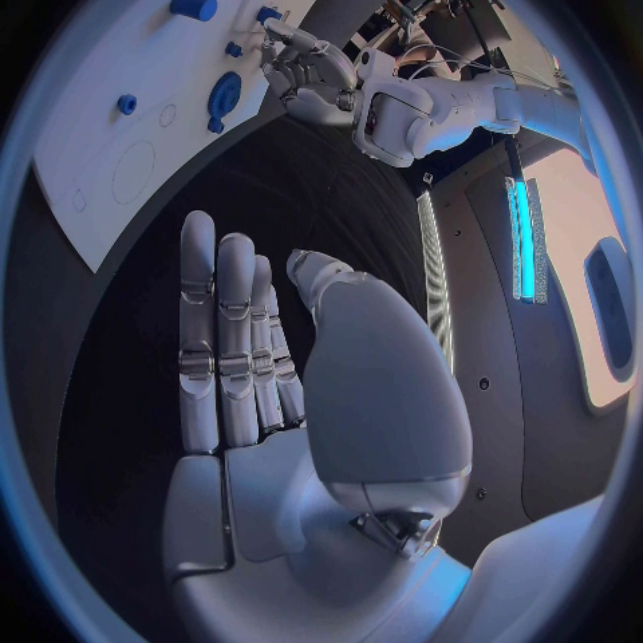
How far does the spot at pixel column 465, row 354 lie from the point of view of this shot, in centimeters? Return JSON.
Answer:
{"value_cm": 110.5}
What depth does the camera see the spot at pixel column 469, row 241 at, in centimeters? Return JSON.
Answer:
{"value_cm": 135.0}
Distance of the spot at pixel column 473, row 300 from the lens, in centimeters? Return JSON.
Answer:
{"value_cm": 117.0}
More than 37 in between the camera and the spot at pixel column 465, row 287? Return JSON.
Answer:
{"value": true}
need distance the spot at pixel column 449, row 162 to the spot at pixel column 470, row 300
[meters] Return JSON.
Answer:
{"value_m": 1.786}
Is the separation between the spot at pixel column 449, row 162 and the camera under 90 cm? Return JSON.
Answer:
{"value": false}
